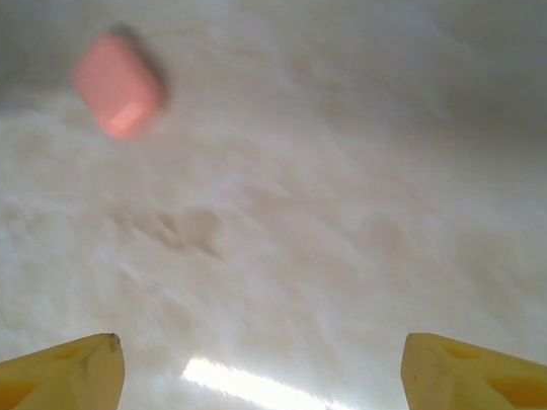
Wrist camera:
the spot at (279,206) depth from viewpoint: 8.4 in
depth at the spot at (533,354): 7.0 in
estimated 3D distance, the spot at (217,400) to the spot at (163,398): 1.4 in
